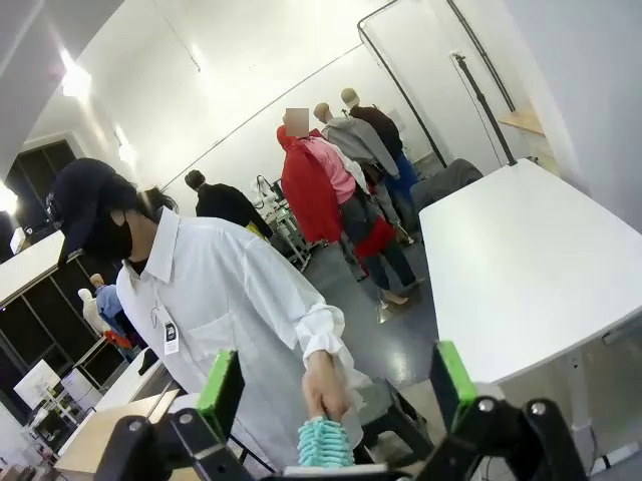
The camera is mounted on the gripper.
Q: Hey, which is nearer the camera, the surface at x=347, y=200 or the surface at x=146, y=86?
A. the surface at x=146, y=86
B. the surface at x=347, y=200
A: B. the surface at x=347, y=200
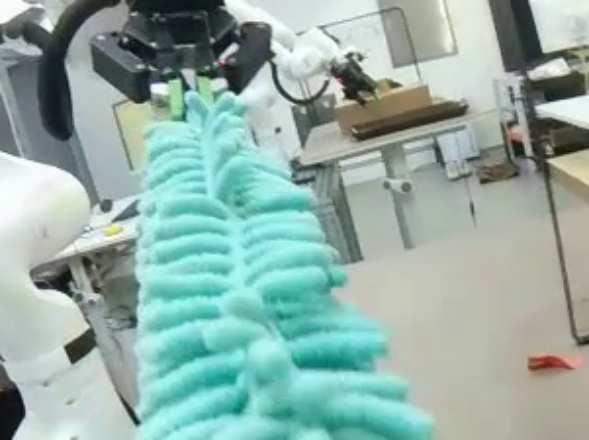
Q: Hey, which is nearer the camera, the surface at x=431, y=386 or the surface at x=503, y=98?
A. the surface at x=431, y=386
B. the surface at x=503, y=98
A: A. the surface at x=431, y=386
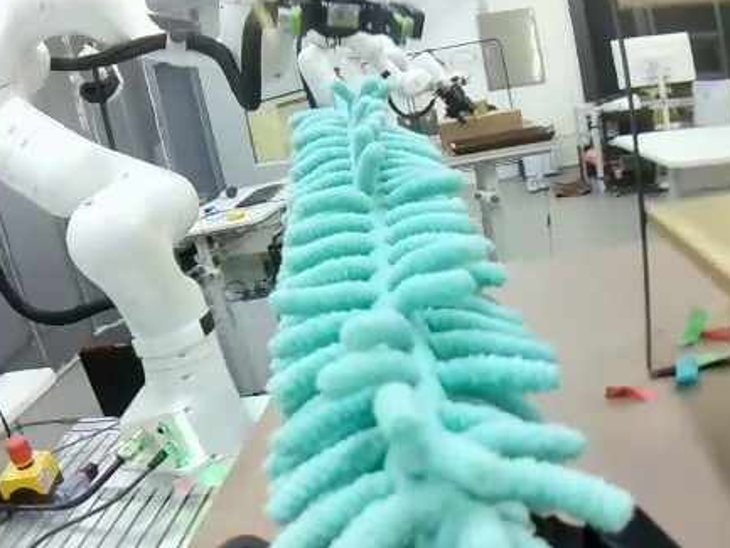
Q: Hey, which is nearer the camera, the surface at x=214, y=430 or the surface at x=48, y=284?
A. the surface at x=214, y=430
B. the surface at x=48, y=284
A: A. the surface at x=214, y=430
